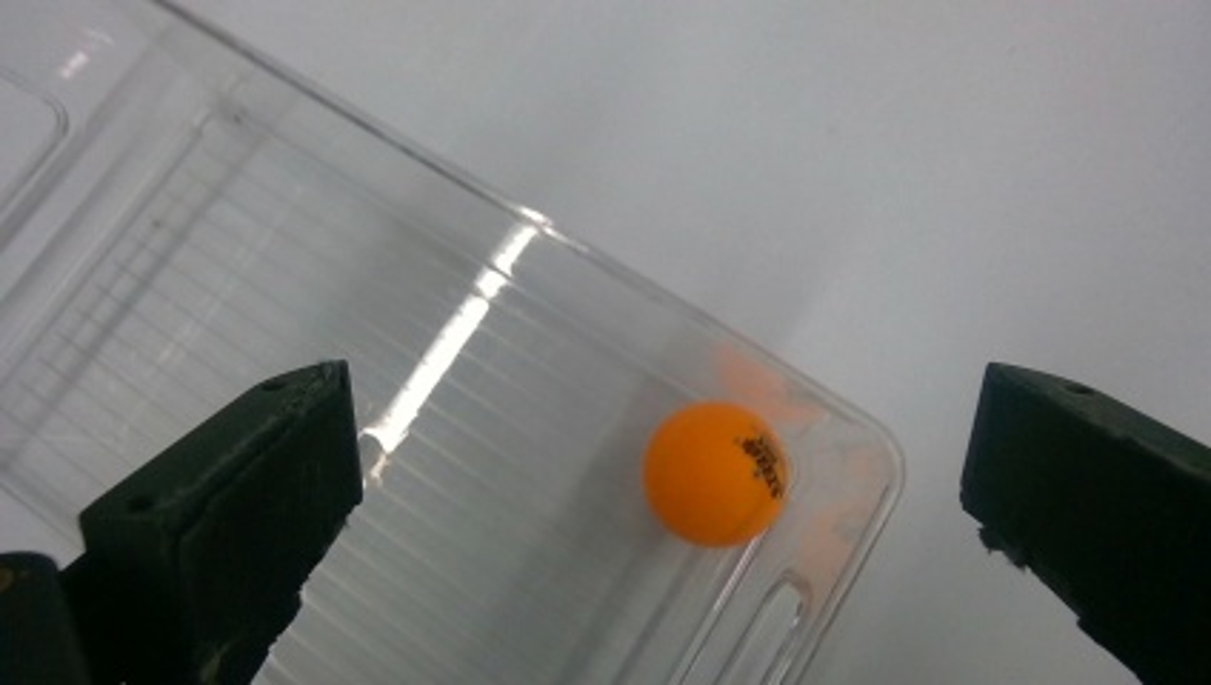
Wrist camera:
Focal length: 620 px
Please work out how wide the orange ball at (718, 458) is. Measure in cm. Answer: 3.9
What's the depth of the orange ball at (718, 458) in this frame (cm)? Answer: 16.8
